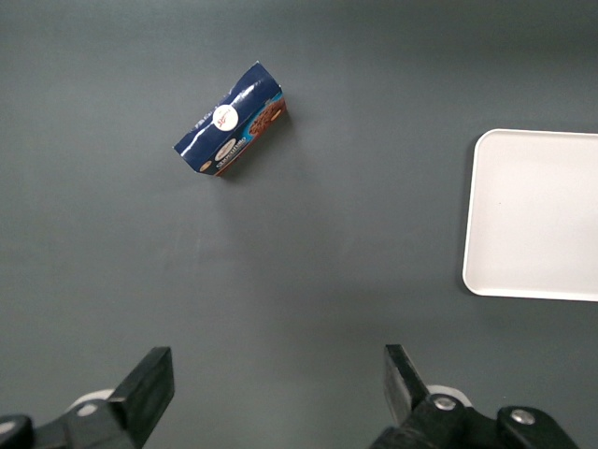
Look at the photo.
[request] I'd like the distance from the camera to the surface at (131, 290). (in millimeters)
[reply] 608
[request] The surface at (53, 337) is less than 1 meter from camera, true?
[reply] Yes.
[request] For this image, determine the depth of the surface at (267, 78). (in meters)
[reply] 0.453
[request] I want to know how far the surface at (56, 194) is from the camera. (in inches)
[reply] 23.3
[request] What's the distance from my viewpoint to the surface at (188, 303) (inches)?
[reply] 24.0
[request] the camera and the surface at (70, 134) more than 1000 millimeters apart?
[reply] No.
